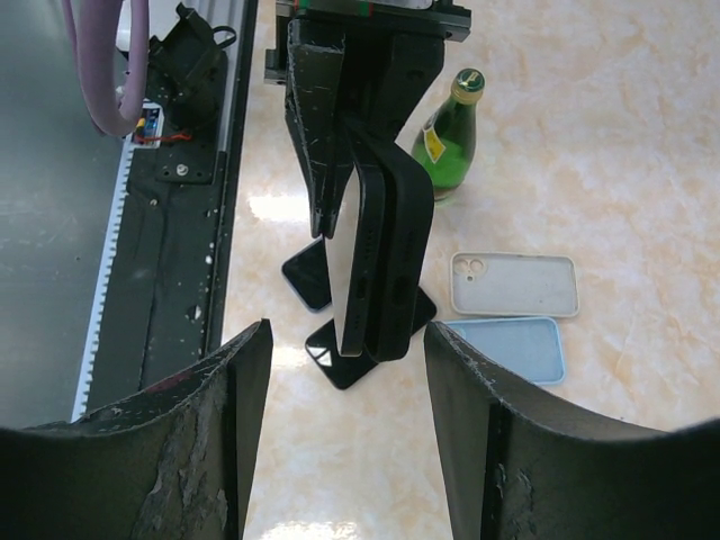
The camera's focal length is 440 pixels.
To grasp the light blue case @ [523, 343], the jaws have to slide right.
From the fingertips, the distance to the phone case @ [491, 284] comes to 40.4 cm.
For the fingertips to be even with the light blue case @ [523, 343], the arm must advance 18.0 cm.
